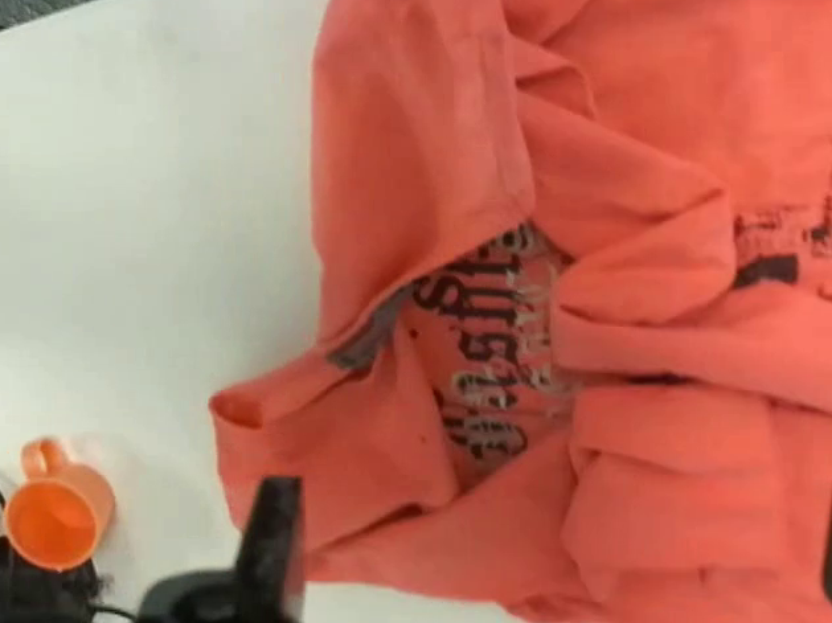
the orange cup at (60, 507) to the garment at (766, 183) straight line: 0.437 m.
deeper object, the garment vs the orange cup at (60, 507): The orange cup.
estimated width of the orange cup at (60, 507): 0.061 m.
